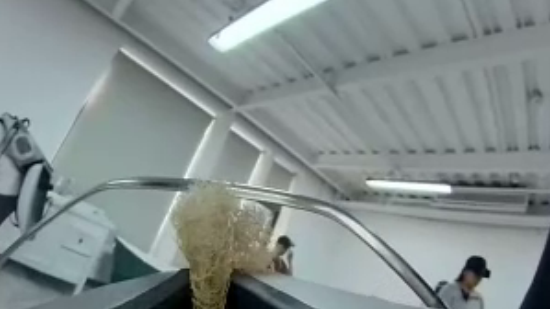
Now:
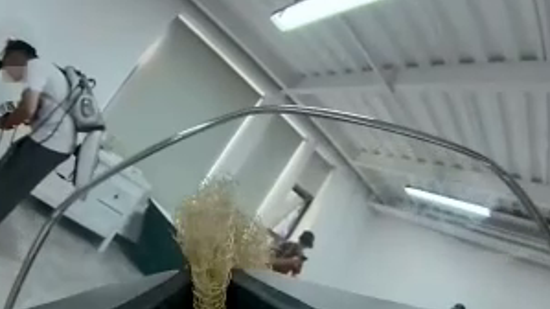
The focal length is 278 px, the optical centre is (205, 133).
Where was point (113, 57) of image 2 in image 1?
[57, 99]
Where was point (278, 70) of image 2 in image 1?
[225, 90]
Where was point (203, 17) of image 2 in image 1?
[145, 48]
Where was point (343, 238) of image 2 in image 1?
[318, 238]
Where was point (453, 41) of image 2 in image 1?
[385, 36]
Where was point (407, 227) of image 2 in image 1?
[375, 216]
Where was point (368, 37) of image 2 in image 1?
[304, 46]
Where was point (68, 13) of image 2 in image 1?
[9, 60]
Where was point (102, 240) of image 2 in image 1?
[73, 286]
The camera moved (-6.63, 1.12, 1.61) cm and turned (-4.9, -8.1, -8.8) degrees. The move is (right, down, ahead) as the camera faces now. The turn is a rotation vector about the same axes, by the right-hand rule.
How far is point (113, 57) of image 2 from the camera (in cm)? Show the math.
In image 1: (57, 99)
Lens distortion: too large to triangulate
Estimated depth ≈ 283.3 cm
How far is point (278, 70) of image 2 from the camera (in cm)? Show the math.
In image 1: (225, 90)
Lens distortion: small
Without the rotation = (225, 90) rotated by (4.9, 8.1, 8.8) degrees = (274, 71)
Shift in x = 274 − 278 = -4 px, too small to triangulate
Estimated depth ≈ 341.5 cm
